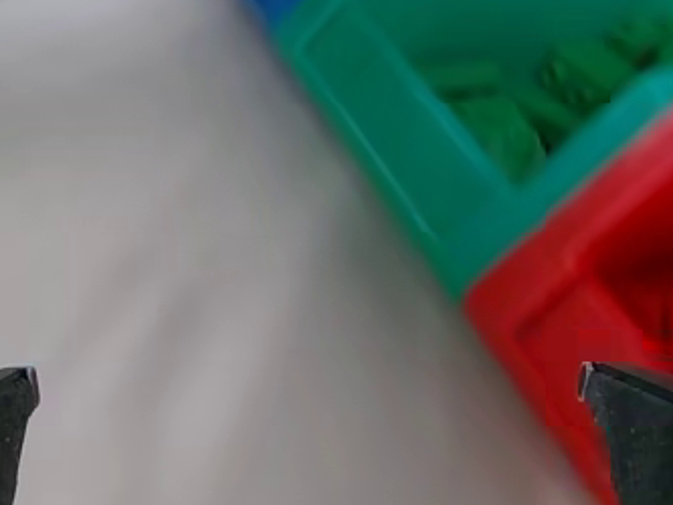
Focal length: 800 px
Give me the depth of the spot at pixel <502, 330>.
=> Somewhere near 19.4 cm.
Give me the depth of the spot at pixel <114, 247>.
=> Somewhere near 23.5 cm.
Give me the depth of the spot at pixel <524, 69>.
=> Somewhere near 31.6 cm.
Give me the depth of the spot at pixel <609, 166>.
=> Somewhere near 18.9 cm.
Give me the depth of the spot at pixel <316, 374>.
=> Somewhere near 21.2 cm.
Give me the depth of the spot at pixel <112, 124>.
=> Somewhere near 27.4 cm.
